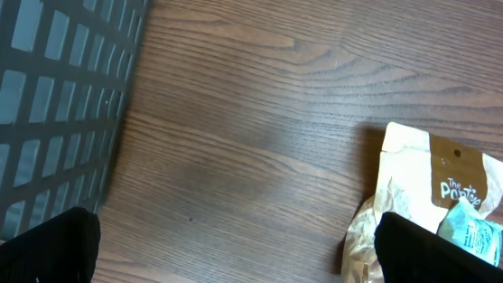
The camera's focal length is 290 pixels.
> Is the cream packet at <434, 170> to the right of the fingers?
Yes
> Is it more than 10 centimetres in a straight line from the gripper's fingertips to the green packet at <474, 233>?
Yes
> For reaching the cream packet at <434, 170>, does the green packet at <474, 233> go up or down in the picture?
Up
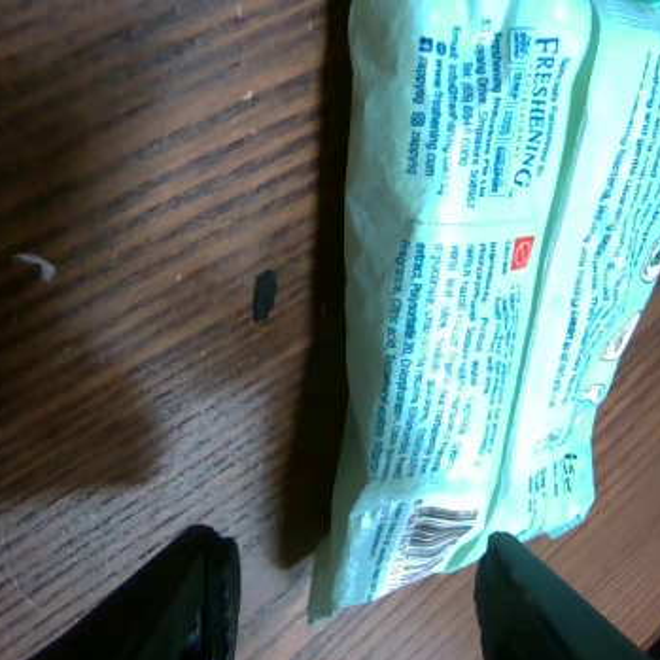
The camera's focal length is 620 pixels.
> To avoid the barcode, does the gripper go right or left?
Left
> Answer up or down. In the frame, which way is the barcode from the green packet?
Down
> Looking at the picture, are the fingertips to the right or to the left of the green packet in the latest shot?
Left
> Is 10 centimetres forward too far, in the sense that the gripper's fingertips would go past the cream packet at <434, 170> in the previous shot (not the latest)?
No
